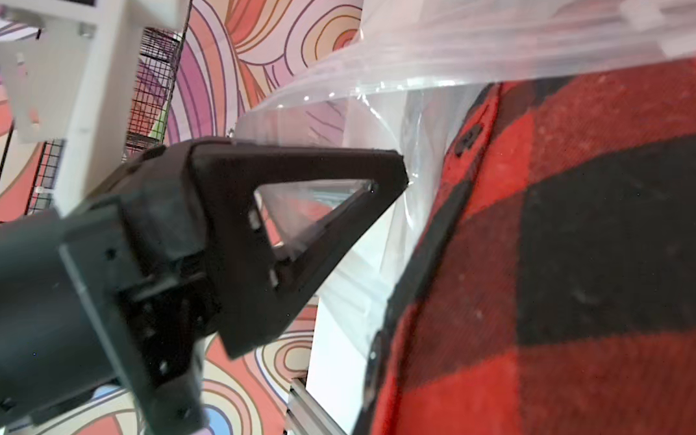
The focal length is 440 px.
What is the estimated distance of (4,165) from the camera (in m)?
0.615

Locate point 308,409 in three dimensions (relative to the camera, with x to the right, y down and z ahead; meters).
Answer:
(-0.051, 0.255, 0.697)

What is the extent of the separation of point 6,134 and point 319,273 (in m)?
0.618

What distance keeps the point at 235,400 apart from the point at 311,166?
2.117 feet

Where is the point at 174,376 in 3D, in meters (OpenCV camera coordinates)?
(-0.047, 0.041, 0.141)

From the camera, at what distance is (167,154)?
0.154 metres

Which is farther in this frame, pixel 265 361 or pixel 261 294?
pixel 265 361

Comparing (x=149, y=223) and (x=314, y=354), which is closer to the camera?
(x=149, y=223)

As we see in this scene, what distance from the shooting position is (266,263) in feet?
0.553

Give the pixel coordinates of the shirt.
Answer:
(686,304)

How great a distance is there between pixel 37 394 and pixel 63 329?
0.021 m

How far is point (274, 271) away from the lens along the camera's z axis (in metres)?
0.173

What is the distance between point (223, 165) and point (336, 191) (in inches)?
2.03

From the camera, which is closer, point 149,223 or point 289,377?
point 149,223

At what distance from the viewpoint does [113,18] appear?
0.133 meters

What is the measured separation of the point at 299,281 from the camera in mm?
176

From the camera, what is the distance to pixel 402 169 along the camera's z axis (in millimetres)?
192

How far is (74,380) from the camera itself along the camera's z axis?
157mm
